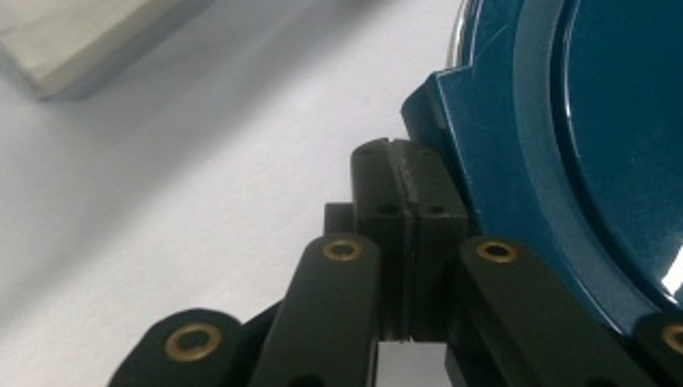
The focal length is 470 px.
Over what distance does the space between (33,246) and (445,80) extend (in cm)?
12.7

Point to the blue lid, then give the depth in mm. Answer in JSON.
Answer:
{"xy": [656, 127], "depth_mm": 101}

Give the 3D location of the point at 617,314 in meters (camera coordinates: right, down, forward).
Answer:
(0.058, 0.025, 0.094)

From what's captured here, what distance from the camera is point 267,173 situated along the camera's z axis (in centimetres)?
15.1

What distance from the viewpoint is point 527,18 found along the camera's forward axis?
0.103 m

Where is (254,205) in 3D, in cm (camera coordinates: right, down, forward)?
(-2.7, 0.4, 14.9)

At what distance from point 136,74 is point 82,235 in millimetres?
54

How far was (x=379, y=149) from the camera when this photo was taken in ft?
0.380

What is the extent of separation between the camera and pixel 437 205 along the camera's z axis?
0.086 m

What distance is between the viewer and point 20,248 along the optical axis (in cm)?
14.0

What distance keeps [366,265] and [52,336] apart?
0.358 feet

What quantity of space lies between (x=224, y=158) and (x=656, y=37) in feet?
0.401

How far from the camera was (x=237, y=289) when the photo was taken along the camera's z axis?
14.3 centimetres

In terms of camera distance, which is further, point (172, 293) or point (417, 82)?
point (417, 82)

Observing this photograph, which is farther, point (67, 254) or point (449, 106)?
point (67, 254)

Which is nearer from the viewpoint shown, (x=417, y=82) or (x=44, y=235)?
(x=44, y=235)

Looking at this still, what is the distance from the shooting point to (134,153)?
14.9 centimetres

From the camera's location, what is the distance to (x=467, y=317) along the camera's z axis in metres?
0.076
